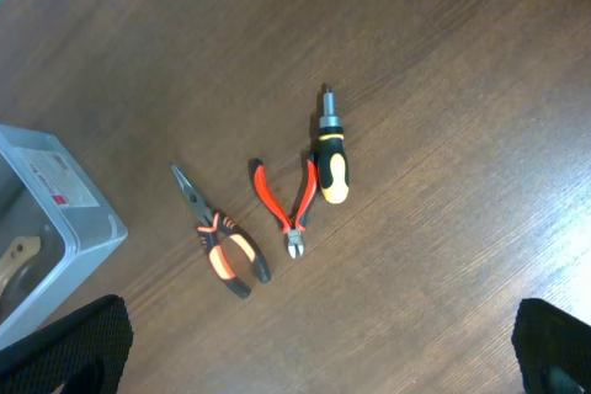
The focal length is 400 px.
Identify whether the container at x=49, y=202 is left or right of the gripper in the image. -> left
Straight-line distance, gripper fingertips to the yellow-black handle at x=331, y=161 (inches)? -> 11.8 inches
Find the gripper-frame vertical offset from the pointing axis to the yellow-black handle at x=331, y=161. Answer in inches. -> 3.3 inches down
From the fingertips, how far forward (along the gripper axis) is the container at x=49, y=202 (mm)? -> 250 millimeters
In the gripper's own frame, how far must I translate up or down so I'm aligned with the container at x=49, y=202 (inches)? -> 4.3 inches down
